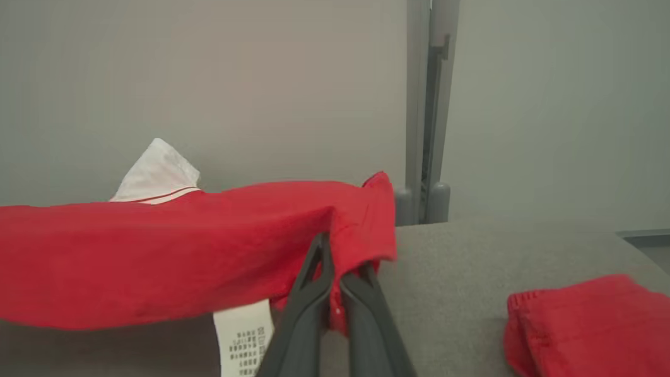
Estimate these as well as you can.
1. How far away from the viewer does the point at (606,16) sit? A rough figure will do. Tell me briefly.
Around 429 millimeters.
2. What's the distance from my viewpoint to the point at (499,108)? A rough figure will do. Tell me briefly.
Looks like 511 millimeters.
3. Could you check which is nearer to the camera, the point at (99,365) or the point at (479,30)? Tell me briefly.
Going with the point at (99,365).
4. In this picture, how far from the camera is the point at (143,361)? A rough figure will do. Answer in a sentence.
Its depth is about 234 millimeters.
